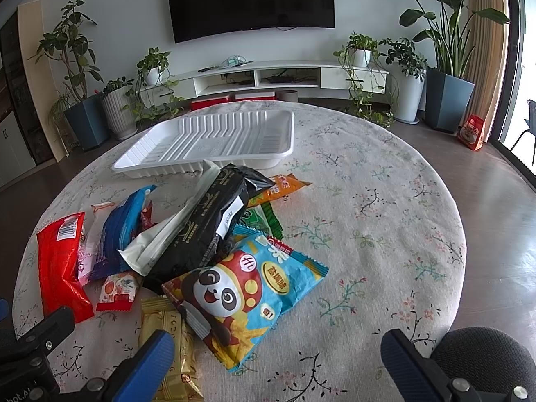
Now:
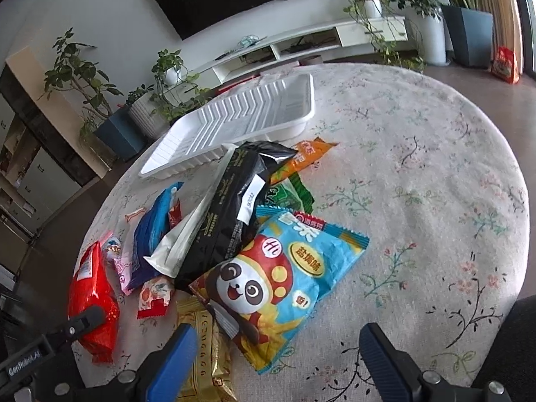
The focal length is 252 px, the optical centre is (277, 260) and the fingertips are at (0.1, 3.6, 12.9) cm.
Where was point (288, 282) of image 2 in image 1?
[257, 294]
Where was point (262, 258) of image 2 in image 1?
[238, 270]
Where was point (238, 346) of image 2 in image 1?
[208, 346]
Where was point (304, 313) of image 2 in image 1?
[269, 323]
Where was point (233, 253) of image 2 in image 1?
[207, 262]
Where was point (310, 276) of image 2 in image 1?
[275, 293]
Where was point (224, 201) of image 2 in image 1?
[206, 214]
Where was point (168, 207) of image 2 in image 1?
[140, 207]
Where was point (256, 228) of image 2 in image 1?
[231, 243]
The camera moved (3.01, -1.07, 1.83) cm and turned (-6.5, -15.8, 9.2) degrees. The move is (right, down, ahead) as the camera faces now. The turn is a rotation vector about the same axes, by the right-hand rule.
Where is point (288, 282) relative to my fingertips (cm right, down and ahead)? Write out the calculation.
Match in image 1: (257, 294)
Lens distortion: small
Corrected for the turn = (257, 294) rotated by (6.5, 15.8, -9.2) degrees = (330, 263)
Disparity in x = 330 - 288 = 42 px
Pixels from centre = 330 - 277 = 53 px
Depth = (focal length * move right - pixels from centre * move ahead) / disparity = (252 * 3.01 - 53 * 1.83) / 42 = (758.52 - 96.99) / 42 = 661.53 / 42 = 15.8 cm
Right of the camera = (x - centre x) * depth / focal length = (288 - 277) * 15.8 / 252 = 0.7 cm
Down from the camera = (y - centre y) * depth / focal length = (282 - 260) * 15.8 / 252 = 1.4 cm
Offset = (right, down, depth) - fingertips = (0.7, 1.4, 15.8) - (0.1, 3.6, 12.9) = (0.6, -2.2, 2.9) cm
Between the fingers? no
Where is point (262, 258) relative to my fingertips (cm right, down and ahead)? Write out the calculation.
Match in image 1: (238, 270)
Lens distortion: small
Corrected for the turn = (238, 270) rotated by (6.5, 15.8, -9.2) degrees = (308, 242)
Disparity in x = 308 - 262 = 46 px
Pixels from centre = 308 - 277 = 31 px
Depth = (focal length * move right - pixels from centre * move ahead) / disparity = (252 * 3.01 - 31 * 1.83) / 46 = (758.52 - 56.73) / 46 = 701.79 / 46 = 15.3 cm
Right of the camera = (x - centre x) * depth / focal length = (262 - 277) * 15.3 / 252 = -0.9 cm
Down from the camera = (y - centre y) * depth / focal length = (258 - 260) * 15.3 / 252 = -0.1 cm
Offset = (right, down, depth) - fingertips = (-0.9, -0.1, 15.3) - (0.1, 3.6, 12.9) = (-1.0, -3.7, 2.4) cm
Between the fingers? no
